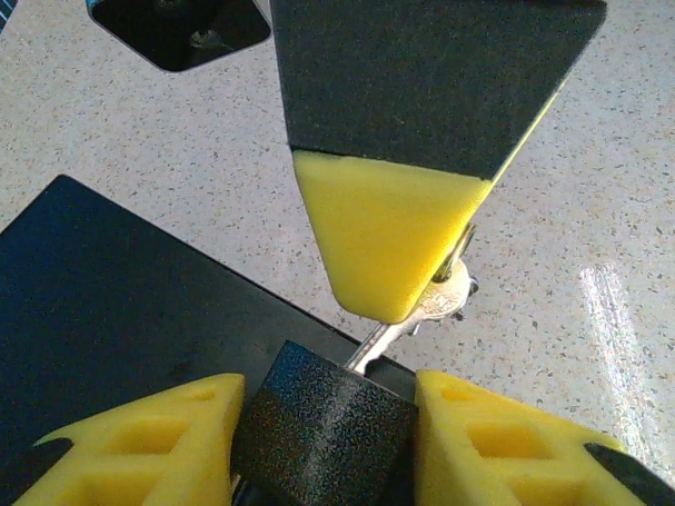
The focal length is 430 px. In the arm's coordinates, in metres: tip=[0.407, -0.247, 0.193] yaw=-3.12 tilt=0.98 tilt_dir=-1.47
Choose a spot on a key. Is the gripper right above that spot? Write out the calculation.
Key: at (444, 299)
Where the gripper would land: (325, 397)
Offset right in the image ≈ 0.027 m
Offset up in the image ≈ 0.021 m
Image right, in the arm's axes = (cos(yaw), sin(yaw)) = (cos(-3.12), sin(-3.12)) = (-1.000, -0.022)
Image up, in the arm's axes = (-sin(yaw), cos(yaw)) = (0.022, -1.000)
Move = offset right × image right + offset up × image up = 0.027 × (-1.000, -0.022) + 0.021 × (0.022, -1.000) = (-0.027, -0.022) m
New position = tip + move = (0.407, -0.247) + (-0.027, -0.022) = (0.380, -0.269) m
Length of the move = √((-0.027)² + (-0.022)²) = 0.035 m
Lined up (within 0.02 m)? 0.035 ≥ 0.02, so no
